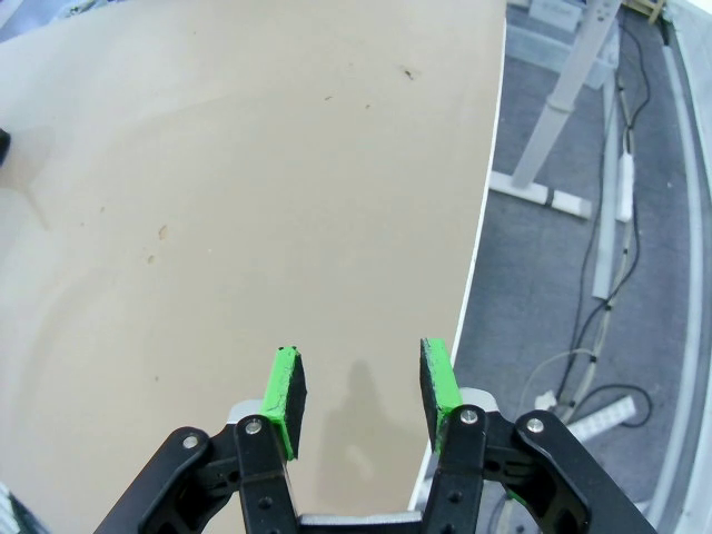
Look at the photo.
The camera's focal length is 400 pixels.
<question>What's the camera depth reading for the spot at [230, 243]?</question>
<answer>27.1 cm.</answer>
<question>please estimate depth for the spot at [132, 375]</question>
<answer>25.5 cm.</answer>
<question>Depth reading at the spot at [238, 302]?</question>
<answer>25.9 cm.</answer>
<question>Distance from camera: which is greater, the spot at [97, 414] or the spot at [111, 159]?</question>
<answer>The spot at [111, 159].</answer>
